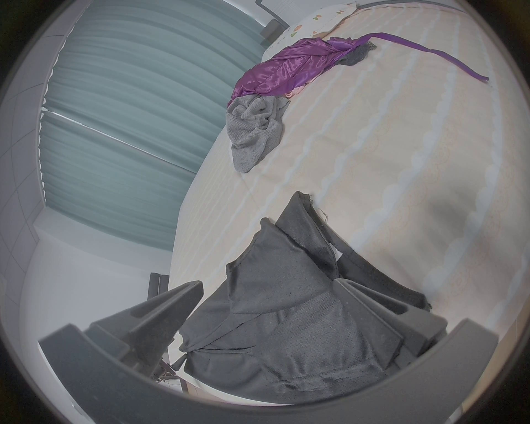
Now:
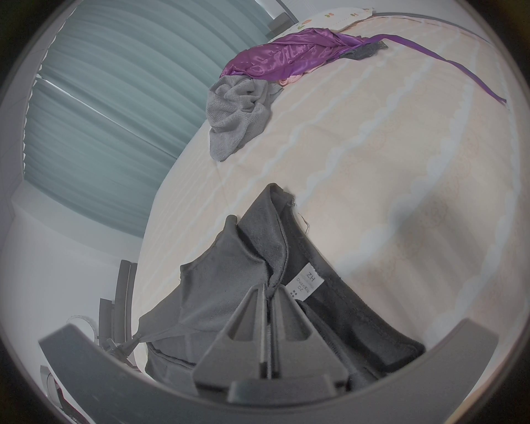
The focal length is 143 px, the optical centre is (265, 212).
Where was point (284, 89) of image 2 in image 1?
[291, 102]
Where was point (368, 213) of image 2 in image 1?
[368, 201]
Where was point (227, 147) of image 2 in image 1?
[250, 160]
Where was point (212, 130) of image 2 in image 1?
[234, 147]
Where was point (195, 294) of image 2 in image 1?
[239, 285]
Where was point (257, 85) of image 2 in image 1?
[267, 102]
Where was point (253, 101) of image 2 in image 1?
[267, 117]
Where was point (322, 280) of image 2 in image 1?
[341, 253]
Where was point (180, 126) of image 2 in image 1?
[195, 142]
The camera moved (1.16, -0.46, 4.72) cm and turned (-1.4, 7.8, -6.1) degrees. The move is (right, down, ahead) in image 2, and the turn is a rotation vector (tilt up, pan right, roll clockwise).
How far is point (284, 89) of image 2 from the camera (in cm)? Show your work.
In image 1: (291, 102)
Lens distortion: too large to triangulate
Depth by eye ≈ 27.3 cm
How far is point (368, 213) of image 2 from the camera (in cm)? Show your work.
In image 1: (368, 201)
Lens distortion: too large to triangulate
Depth by eye ≈ 9.4 cm
